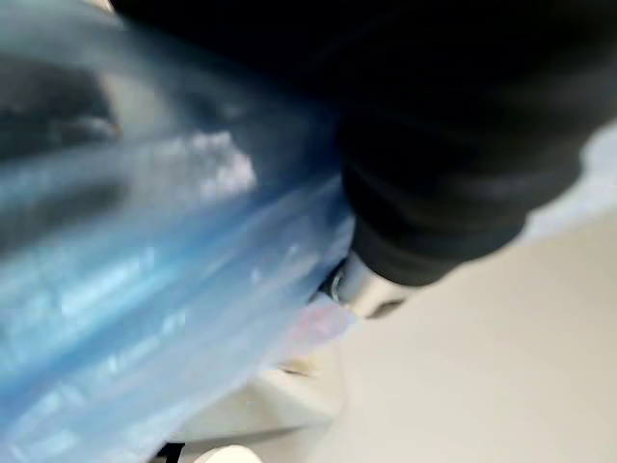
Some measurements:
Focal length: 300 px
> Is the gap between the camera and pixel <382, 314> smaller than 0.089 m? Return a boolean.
False
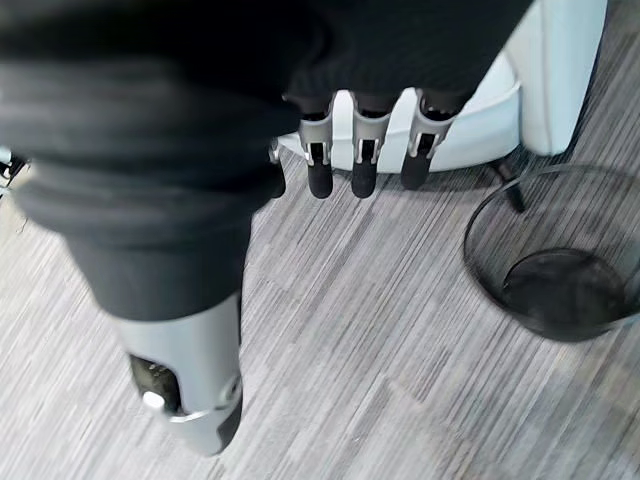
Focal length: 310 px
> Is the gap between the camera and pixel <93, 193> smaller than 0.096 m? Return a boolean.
True
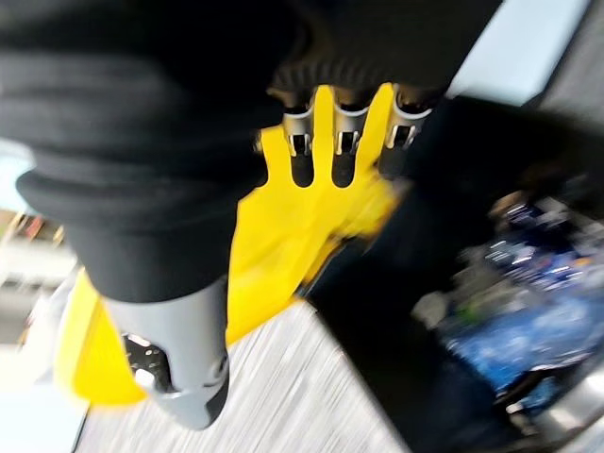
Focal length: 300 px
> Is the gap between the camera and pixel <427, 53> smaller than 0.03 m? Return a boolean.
False
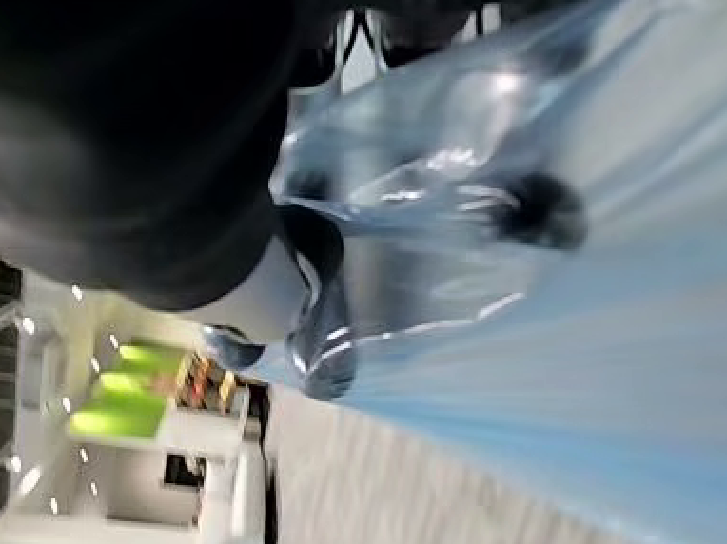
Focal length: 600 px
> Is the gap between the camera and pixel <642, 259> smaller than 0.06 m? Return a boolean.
False
